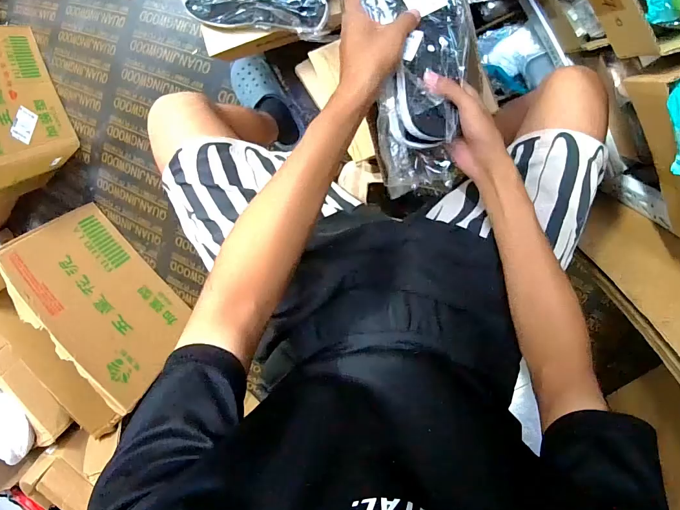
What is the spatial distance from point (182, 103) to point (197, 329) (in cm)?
30.5

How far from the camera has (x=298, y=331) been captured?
0.490m

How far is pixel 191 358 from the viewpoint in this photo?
0.997 feet

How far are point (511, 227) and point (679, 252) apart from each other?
0.304 meters

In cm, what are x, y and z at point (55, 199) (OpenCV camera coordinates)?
(-103.2, -18.8, 116.6)

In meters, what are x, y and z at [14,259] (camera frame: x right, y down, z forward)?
(-0.856, 0.025, 0.786)

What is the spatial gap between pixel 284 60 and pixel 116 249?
79.9 centimetres

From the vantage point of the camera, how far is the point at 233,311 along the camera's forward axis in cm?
34.1

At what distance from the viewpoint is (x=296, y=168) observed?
35.5 centimetres

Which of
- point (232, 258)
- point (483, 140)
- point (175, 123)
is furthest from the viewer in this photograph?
point (175, 123)

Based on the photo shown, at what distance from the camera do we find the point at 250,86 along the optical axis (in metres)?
0.892

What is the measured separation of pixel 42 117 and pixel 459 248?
124.3cm

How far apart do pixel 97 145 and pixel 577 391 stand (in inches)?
53.08

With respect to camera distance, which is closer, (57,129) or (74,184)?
(57,129)

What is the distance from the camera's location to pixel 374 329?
47.4 cm

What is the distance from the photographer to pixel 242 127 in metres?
0.596

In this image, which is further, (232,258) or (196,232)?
(196,232)

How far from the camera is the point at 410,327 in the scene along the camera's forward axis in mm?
471

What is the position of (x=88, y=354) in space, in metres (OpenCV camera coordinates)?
(-0.627, 0.256, 0.830)

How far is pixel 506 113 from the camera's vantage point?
590 millimetres

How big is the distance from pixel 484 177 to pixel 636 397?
4.076ft

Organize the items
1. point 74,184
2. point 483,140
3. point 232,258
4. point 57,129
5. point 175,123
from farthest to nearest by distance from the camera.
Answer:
point 74,184, point 57,129, point 175,123, point 483,140, point 232,258
